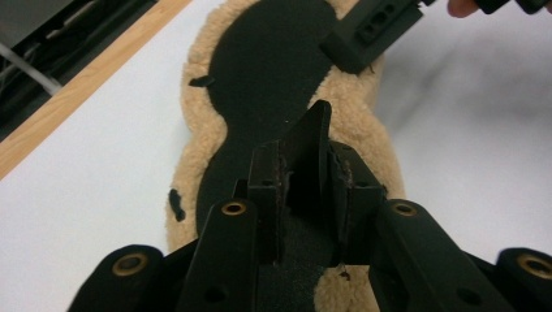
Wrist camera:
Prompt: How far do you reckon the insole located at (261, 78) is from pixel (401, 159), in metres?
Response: Close to 0.109m.

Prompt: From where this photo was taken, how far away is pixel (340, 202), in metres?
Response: Somewhere near 0.081m.

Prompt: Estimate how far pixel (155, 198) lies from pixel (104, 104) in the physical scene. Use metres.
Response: It comes to 0.143m.

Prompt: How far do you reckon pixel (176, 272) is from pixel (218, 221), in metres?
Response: Estimated: 0.015m.

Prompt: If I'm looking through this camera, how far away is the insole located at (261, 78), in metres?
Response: Close to 0.170m.

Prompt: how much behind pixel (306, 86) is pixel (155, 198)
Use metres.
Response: By about 0.065m.

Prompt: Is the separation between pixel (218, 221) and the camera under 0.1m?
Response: yes

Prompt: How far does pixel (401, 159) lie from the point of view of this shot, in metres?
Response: Pixel (401, 159) sits about 0.192m away.

